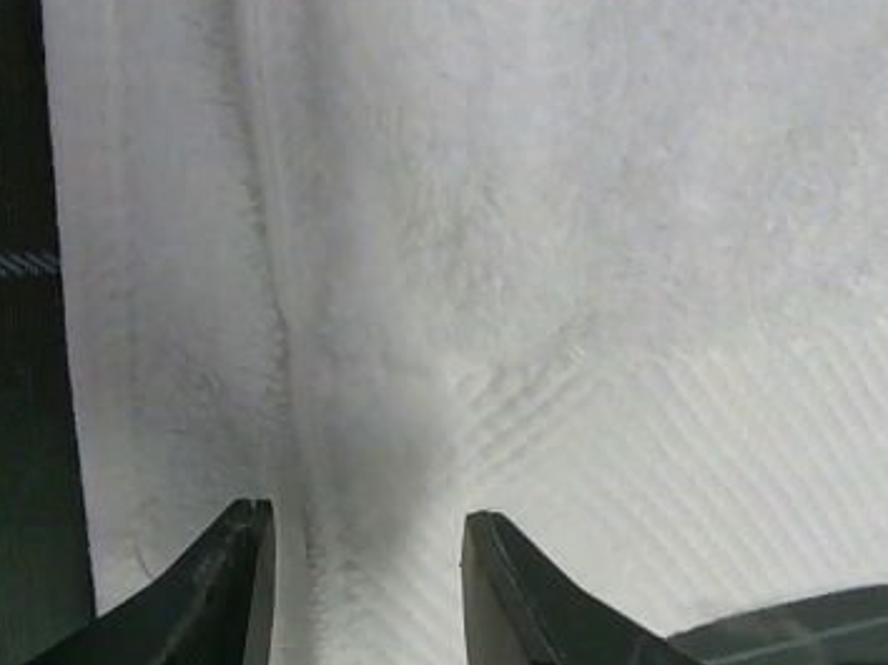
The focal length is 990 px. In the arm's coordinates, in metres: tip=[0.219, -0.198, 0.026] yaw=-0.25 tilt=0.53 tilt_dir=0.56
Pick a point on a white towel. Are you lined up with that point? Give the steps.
White towel: at (678, 186)
Spot straight below the gripper: (338, 490)
Gap right in the image ≈ 0.056 m
Gap up in the image ≈ 0.045 m
Image right, in the arm's axes = (cos(yaw), sin(yaw)) = (cos(-0.25), sin(-0.25)) = (0.969, -0.247)
Image up, in the arm's axes = (-sin(yaw), cos(yaw)) = (0.247, 0.969)
Move = gap right · image right + gap up · image up = 0.056 · (0.969, -0.247) + 0.045 · (0.247, 0.969) = (0.065, 0.030) m
Goal = tip + move = (0.219, -0.198) + (0.065, 0.030) = (0.284, -0.168) m
Length of the move = √(0.065² + 0.030²) = 0.072 m
Lined up (within 0.02 m)? 0.072 ≥ 0.02, so no
